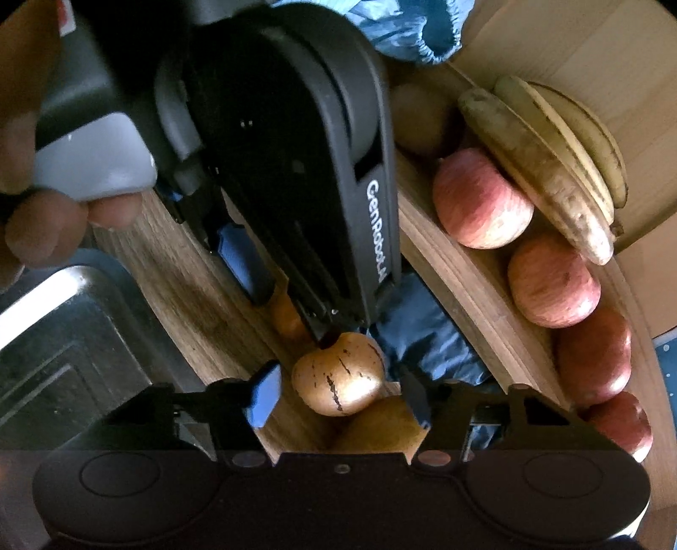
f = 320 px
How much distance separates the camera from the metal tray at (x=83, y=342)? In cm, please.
Looks like 12.3 cm.
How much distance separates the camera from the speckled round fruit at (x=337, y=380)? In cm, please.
Looks like 14.3 cm.
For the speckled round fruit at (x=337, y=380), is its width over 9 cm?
no
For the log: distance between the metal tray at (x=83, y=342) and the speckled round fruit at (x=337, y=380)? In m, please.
0.135 m
